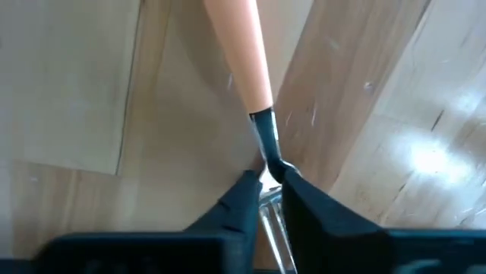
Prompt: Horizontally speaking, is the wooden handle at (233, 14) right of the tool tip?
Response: no

